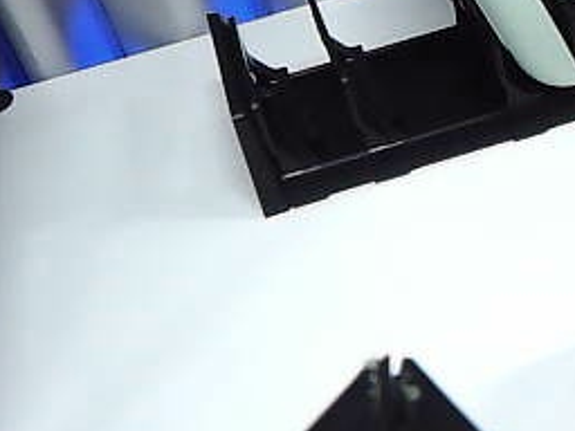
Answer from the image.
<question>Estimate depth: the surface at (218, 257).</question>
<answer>roughly 62.1 centimeters</answer>
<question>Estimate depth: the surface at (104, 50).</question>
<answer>roughly 82.4 centimeters</answer>
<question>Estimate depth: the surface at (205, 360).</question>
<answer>roughly 56.4 centimeters</answer>
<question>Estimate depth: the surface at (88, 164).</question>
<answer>roughly 71.6 centimeters</answer>
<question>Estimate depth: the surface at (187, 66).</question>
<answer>roughly 77.9 centimeters</answer>
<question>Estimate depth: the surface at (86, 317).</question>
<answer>roughly 61.0 centimeters</answer>
